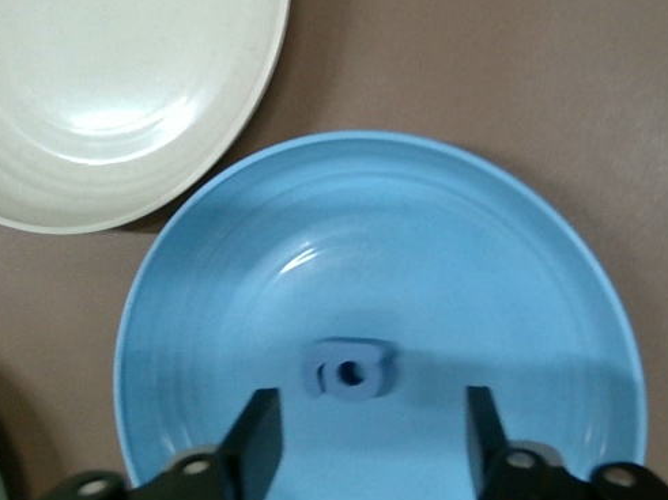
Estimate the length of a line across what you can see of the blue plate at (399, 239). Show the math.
Physical span ≈ 19.2 cm
Edges: (120, 336), (631, 336)
Span in pixels = 631 - 120 = 511 px
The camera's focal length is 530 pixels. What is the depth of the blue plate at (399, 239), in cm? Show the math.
Depth = focal length × physical span / span in pixels = 530 × 19.2 / 511 = 19.9 cm
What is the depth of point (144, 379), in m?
0.213
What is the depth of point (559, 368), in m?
0.195
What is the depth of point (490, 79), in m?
0.205
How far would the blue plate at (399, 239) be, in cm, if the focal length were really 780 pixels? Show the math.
Depth = focal length × physical span / span in pixels = 780 × 19.2 / 511 = 29.3 cm
